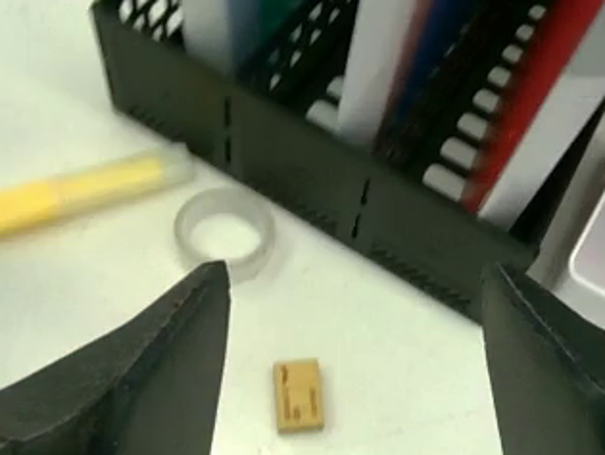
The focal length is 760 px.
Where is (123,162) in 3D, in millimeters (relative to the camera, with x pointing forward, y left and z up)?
(427, 98, 37)

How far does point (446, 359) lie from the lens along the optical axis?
39.6cm

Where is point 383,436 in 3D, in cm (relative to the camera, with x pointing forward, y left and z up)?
(37.5, -4.0, -10.1)

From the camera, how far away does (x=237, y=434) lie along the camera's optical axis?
372 mm

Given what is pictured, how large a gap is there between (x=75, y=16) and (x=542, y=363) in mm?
450

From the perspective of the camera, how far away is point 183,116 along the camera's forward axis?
411 mm

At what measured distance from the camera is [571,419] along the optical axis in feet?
0.288

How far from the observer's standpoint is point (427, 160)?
44.0 cm

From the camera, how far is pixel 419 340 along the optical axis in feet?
1.310

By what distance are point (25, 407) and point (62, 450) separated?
15mm

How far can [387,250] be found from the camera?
401 millimetres

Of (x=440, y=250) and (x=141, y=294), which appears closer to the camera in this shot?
(x=440, y=250)

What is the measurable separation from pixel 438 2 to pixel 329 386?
7.65 inches

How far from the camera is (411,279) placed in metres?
0.407

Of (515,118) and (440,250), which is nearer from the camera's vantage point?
(515,118)

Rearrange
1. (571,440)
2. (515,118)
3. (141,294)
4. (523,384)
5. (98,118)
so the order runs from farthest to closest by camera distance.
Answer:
(98,118) → (141,294) → (515,118) → (523,384) → (571,440)

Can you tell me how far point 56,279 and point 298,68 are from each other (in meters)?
0.181

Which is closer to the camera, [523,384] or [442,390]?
[523,384]

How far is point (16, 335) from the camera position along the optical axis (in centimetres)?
38.7

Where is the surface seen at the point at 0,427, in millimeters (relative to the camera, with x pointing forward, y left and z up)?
(76, 28, -19)

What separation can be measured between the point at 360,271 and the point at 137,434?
12.88 inches

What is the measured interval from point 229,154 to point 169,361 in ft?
1.033

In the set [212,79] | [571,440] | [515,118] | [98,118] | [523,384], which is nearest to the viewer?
[571,440]
